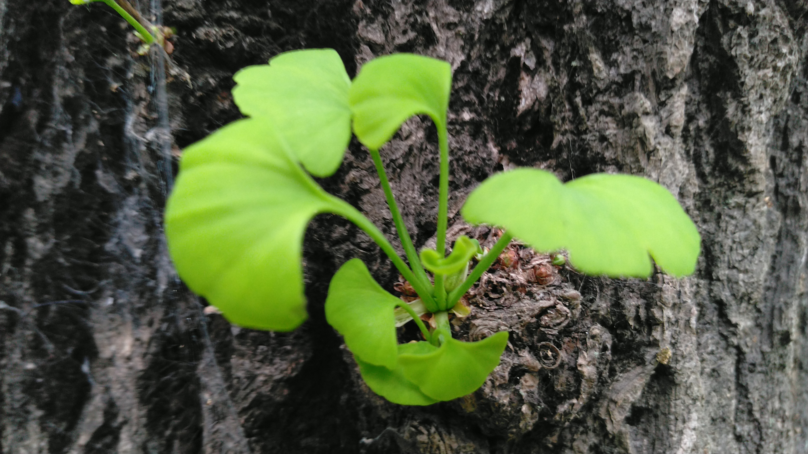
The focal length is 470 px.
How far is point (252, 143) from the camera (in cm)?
9.2
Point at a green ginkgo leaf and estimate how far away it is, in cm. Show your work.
Location: (591, 220)
Endpoints: (470, 195), (698, 243)
Apparent size = √((698 − 470)² + (243 − 195)²) = 233 px
Real size ≈ 4.7 cm
Depth = focal length × real size ÷ apparent size = 470 × 4.7 ÷ 233 = 9.5 cm
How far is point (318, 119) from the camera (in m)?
0.115
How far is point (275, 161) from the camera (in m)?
0.094
